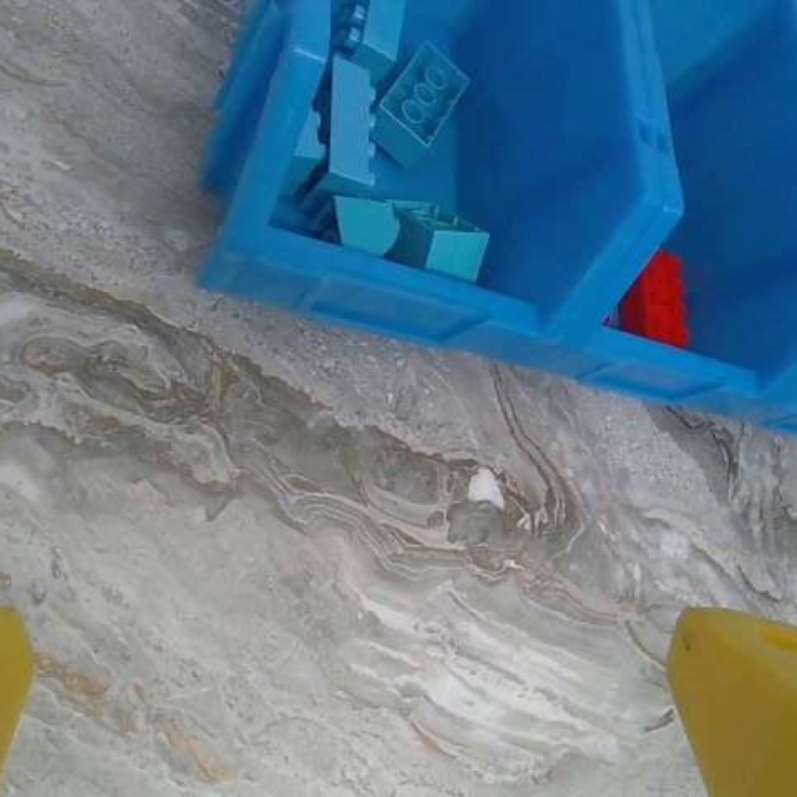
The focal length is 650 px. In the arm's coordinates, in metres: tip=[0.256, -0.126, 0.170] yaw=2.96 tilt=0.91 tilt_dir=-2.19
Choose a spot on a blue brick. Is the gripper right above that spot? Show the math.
Blue brick: pixel (414, 112)
Going straight down, the gripper lands at: (132, 640)
Error right in the picture ≈ 0.104 m
Error up in the picture ≈ 0.247 m
Picture right, in the arm's axes = (cos(yaw), sin(yaw)) = (cos(2.96), sin(2.96)) = (-0.984, 0.181)
Picture up, in the arm's axes = (-sin(yaw), cos(yaw)) = (-0.181, -0.984)
Move = error right × picture right + error up × picture up = 0.104 × (-0.984, 0.181) + 0.247 × (-0.181, -0.984) = (-0.147, -0.224) m
New position = tip + move = (0.256, -0.126) + (-0.147, -0.224) = (0.109, -0.350) m
Length of the move = √((-0.147)² + (-0.224)²) = 0.268 m
Lined up (within 0.02 m)? 0.268 ≥ 0.02, so no
